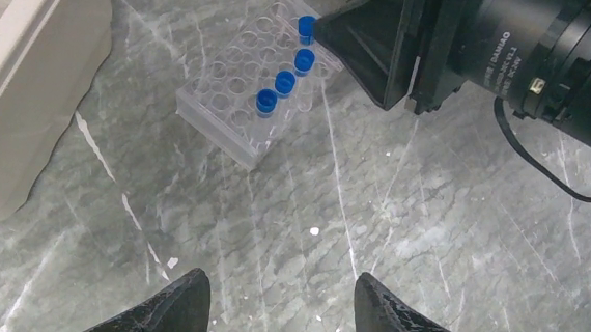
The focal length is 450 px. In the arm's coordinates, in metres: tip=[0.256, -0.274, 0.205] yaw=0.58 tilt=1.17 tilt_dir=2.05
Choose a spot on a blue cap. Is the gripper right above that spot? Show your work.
Blue cap: pixel (286, 79)
Spot straight below the gripper: (232, 319)
Error right in the picture: about 0.021 m
Error up in the picture: about 0.147 m
Picture right, in the arm's axes = (cos(yaw), sin(yaw)) = (cos(0.58), sin(0.58)) = (0.836, 0.548)
Picture up, in the arm's axes = (-sin(yaw), cos(yaw)) = (-0.548, 0.836)
Move = error right * picture right + error up * picture up = 0.021 * (0.836, 0.548) + 0.147 * (-0.548, 0.836) = (-0.063, 0.134) m
New position = tip + move = (0.256, -0.274) + (-0.063, 0.134) = (0.193, -0.140) m
Length of the move = sqrt((-0.063)^2 + 0.134^2) = 0.148 m
Lined up (within 0.02 m)? 0.148 >= 0.02, so no
